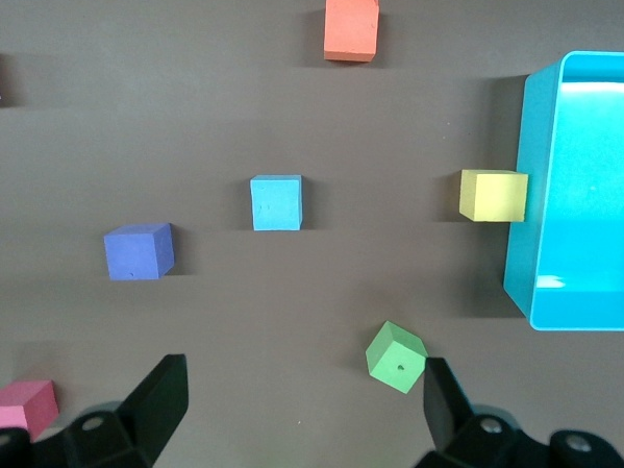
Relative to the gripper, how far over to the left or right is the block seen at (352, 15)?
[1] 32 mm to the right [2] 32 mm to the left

[1]

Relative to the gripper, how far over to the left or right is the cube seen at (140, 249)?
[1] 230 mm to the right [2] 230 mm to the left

[2]

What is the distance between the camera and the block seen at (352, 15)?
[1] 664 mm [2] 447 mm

[2]

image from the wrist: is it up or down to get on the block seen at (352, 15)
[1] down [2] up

[2]

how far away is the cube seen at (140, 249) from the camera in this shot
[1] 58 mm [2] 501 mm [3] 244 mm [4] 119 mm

[2]

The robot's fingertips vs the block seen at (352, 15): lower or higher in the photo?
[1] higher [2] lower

[2]

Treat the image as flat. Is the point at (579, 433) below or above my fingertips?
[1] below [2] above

[1]

